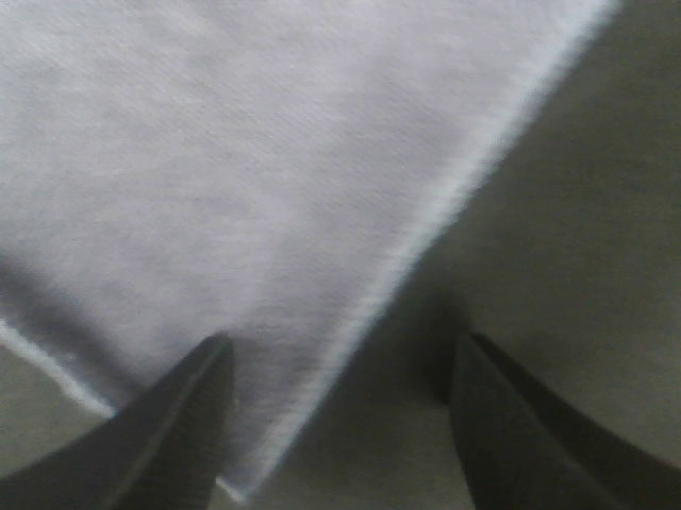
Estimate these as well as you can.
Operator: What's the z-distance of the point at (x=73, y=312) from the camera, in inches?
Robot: 5.0
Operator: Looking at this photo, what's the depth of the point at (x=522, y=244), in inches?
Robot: 4.6
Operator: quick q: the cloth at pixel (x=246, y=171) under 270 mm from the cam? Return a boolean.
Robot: true
